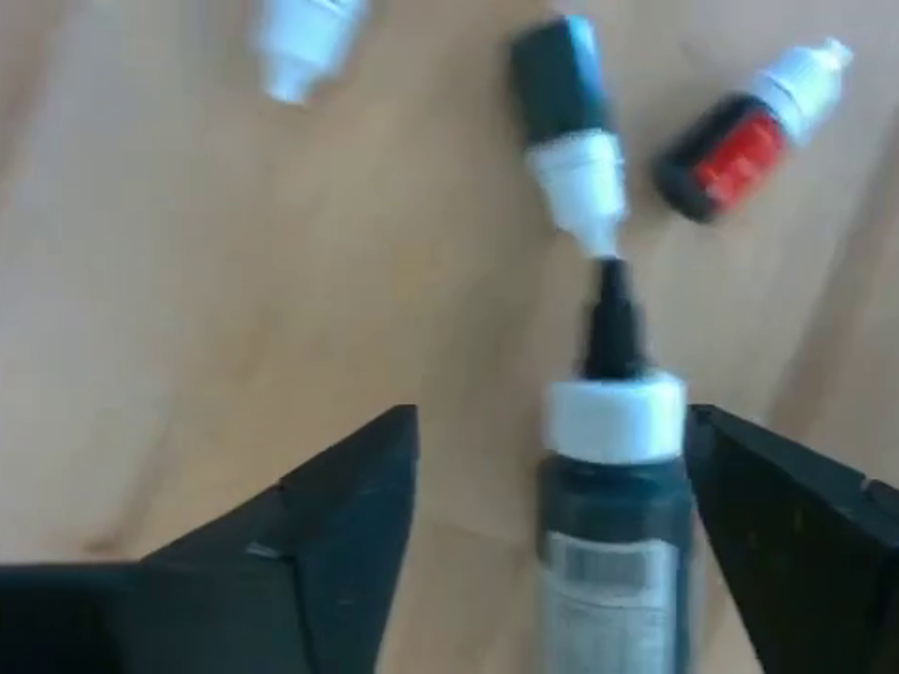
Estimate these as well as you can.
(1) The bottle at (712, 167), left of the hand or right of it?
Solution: right
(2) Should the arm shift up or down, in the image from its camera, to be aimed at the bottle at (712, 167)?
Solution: up
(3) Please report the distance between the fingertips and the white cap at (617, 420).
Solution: roughly 0.012 meters
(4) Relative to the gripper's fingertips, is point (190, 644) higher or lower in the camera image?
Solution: lower
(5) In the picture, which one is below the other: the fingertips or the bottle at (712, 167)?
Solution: the fingertips
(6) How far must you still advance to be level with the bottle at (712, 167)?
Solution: roughly 0.035 meters
